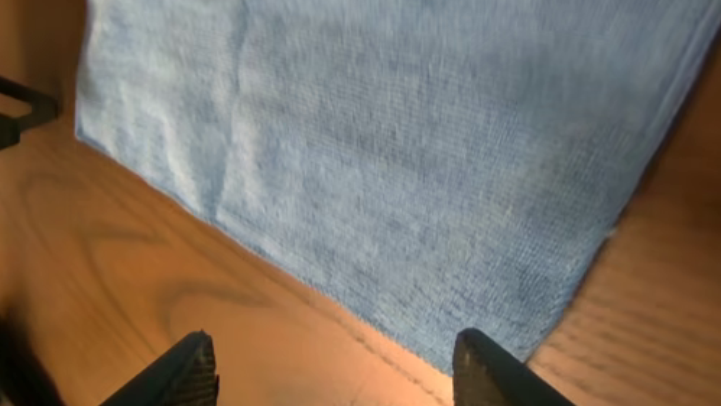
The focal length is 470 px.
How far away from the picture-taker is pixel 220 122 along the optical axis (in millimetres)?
208

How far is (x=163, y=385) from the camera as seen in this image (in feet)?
0.225

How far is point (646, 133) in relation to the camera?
117mm

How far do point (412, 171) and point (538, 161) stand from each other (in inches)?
1.55

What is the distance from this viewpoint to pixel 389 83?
0.156 m

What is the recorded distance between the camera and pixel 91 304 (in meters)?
0.316

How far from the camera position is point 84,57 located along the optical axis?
272 millimetres

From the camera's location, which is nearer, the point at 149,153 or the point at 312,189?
the point at 312,189

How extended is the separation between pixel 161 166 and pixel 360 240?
0.422ft

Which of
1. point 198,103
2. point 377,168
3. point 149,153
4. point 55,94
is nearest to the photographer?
point 377,168

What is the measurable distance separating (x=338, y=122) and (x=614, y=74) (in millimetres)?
87

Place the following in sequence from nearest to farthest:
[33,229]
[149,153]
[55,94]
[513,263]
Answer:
[513,263] → [149,153] → [55,94] → [33,229]

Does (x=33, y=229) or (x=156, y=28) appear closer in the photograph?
(x=156, y=28)

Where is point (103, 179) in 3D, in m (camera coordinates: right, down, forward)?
(-0.160, -0.014, 0.280)

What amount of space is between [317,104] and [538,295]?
99mm

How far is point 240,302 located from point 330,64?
11.8 cm

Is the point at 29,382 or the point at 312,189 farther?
the point at 29,382

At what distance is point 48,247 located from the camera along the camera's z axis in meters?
0.349

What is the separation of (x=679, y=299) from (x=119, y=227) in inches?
10.82

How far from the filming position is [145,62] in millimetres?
235

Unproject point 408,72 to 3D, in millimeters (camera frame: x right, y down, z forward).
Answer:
(15, -42, 151)

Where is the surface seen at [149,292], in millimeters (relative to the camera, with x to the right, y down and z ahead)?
(-124, 52, 267)

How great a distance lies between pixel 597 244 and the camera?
128 mm
